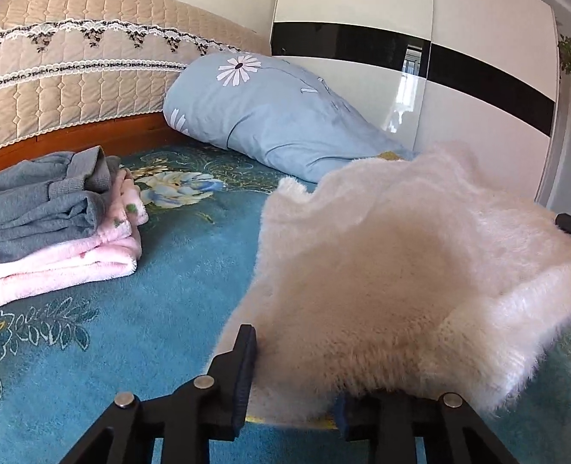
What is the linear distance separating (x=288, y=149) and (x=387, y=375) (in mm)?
594

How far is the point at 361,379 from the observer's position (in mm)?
74

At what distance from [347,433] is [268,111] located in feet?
2.282

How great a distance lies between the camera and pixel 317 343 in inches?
3.58

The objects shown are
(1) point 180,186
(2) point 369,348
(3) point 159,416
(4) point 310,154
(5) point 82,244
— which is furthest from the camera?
(4) point 310,154

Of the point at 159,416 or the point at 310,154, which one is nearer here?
the point at 159,416

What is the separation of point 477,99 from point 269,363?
6.397 ft

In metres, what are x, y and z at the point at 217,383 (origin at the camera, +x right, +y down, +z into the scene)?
(-0.021, 0.046, 0.070)

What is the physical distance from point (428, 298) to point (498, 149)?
1932 millimetres

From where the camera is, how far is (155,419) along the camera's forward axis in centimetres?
5.6

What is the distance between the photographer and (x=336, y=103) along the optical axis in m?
0.737

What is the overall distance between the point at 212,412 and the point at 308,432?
92 millimetres

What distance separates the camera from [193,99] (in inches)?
27.77

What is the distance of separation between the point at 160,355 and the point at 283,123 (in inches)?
23.76

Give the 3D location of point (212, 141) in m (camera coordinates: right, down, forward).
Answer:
(-0.211, -0.269, 0.716)

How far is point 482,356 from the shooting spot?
0.220ft

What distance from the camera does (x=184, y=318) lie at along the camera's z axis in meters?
0.188

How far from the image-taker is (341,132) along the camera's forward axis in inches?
25.31

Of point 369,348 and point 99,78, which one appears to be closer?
point 369,348

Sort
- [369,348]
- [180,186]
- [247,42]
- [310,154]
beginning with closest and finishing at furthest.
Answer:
[369,348]
[180,186]
[310,154]
[247,42]

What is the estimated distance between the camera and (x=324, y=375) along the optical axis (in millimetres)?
81

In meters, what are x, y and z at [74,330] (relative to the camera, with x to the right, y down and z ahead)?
(-0.169, 0.072, 0.147)

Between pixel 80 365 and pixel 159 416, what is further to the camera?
pixel 80 365
